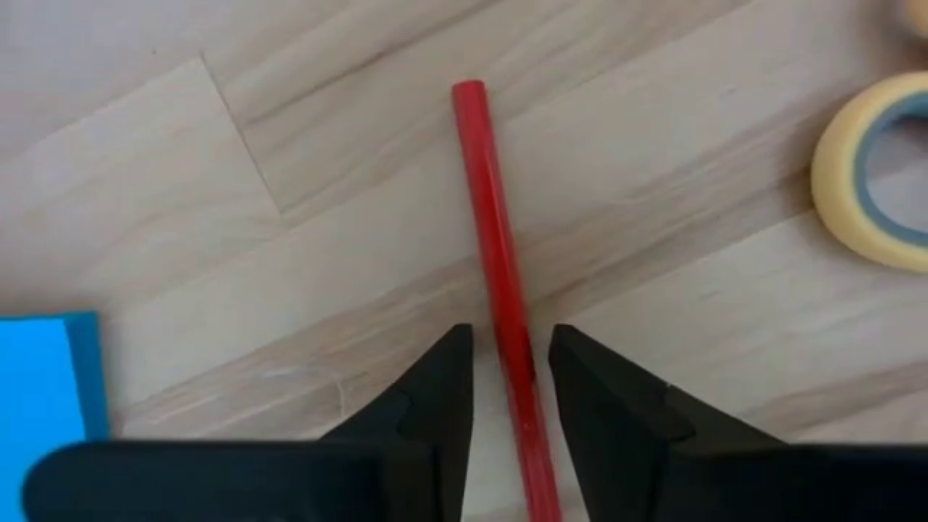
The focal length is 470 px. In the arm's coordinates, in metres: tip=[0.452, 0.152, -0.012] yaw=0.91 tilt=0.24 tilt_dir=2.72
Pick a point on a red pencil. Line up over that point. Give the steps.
Red pencil: pixel (496, 292)
Where the gripper would land: (512, 343)
Offset right in the picture ≈ -0.004 m
Offset up in the picture ≈ 0.013 m
Picture right, in the arm's axes = (cos(yaw), sin(yaw)) = (cos(0.91), sin(0.91)) = (0.614, 0.790)
Picture up, in the arm's axes = (-sin(yaw), cos(yaw)) = (-0.790, 0.614)
Move = offset right × picture right + offset up × picture up = -0.004 × (0.614, 0.790) + 0.013 × (-0.790, 0.614) = (-0.013, 0.005) m
Goal = tip + move = (0.452, 0.152) + (-0.013, 0.005) = (0.439, 0.157) m
Length of the move = √((-0.013)² + 0.005²) = 0.014 m
Lined up already (within 0.02 m)? 0.014 < 0.02, so yes
